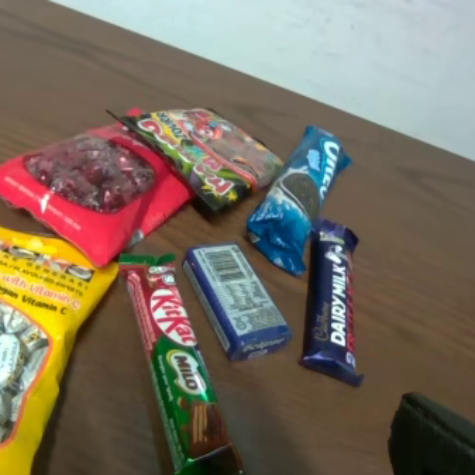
Q: Ranking the objects by how close they appear to the image's bottom edge, closest first, does the KitKat-Milo bar rank above the blue Oreo pack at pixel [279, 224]?
A: yes
Q: From the camera's view, a person staring at the blue Oreo pack hears 'look at the KitKat-Milo bar'. Which way do they turn, left or right?
A: left
Q: Which way do you tap the KitKat-Milo bar, right or left in this view, to open the gap between it and the red packet at pixel [95, 183]?
A: right
Q: If you number the objects in this photo along a horizontal line so that the blue Oreo pack gets a larger number than the red packet at pixel [95, 183], do you start counting from the right or left?
A: left
Q: Counting pixel rows from the top of the image, which of the red packet at pixel [95, 183] or the KitKat-Milo bar has the higher row index?
A: the KitKat-Milo bar
Q: Would turning the camera left reduce the error in centring the yellow bag at pixel [3, 282]?
A: yes
